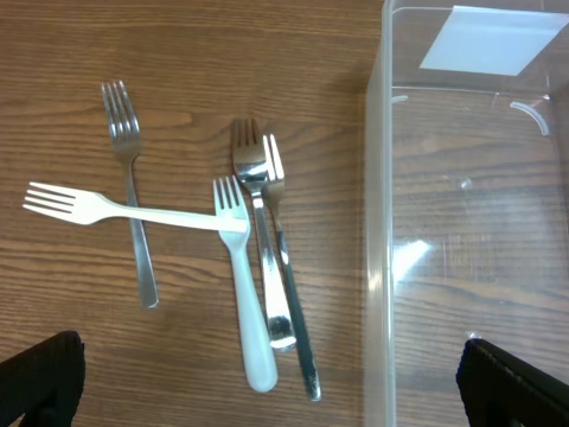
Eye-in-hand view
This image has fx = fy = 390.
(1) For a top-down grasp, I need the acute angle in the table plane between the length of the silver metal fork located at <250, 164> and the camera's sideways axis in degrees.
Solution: around 77°
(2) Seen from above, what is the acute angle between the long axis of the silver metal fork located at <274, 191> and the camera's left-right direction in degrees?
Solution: around 81°
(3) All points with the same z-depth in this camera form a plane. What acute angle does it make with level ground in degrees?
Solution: around 14°
